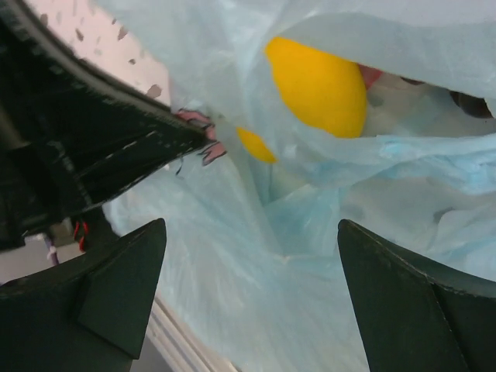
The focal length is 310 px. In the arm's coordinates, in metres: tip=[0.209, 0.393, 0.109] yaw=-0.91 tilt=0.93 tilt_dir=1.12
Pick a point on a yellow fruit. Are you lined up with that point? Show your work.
Yellow fruit: at (321, 85)
Going straight down, the gripper lands at: (312, 207)
Gap right in the picture ~ 0.026 m
Gap up in the picture ~ 0.071 m
Picture right, in the arm's axes = (cos(yaw), sin(yaw)) = (cos(-0.91), sin(-0.91)) = (0.614, -0.790)
Picture up, in the arm's axes = (-sin(yaw), cos(yaw)) = (0.790, 0.614)
Move = gap right * picture right + gap up * picture up = 0.026 * (0.614, -0.790) + 0.071 * (0.790, 0.614) = (0.072, 0.023) m
Target = tip + move = (0.209, 0.393) + (0.072, 0.023) = (0.281, 0.416) m
Distance to move = sqrt(0.072**2 + 0.023**2) = 0.076 m
Lined up (within 0.02 m)? 0.076 >= 0.02, so no
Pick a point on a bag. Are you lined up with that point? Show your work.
Bag: at (252, 277)
Going straight down, the gripper lands at: (312, 207)
Gap right in the picture ~ -0.053 m
Gap up in the picture ~ -0.064 m
Picture right, in the arm's axes = (cos(yaw), sin(yaw)) = (cos(-0.91), sin(-0.91)) = (0.614, -0.790)
Picture up, in the arm's axes = (-sin(yaw), cos(yaw)) = (0.790, 0.614)
Move = gap right * picture right + gap up * picture up = -0.053 * (0.614, -0.790) + (-0.064) * (0.790, 0.614) = (-0.083, 0.003) m
Target = tip + move = (0.209, 0.393) + (-0.083, 0.003) = (0.126, 0.396) m
Distance to move = sqrt((-0.083)**2 + 0.003**2) = 0.083 m
Lined up (within 0.02 m)? 0.083 >= 0.02, so no
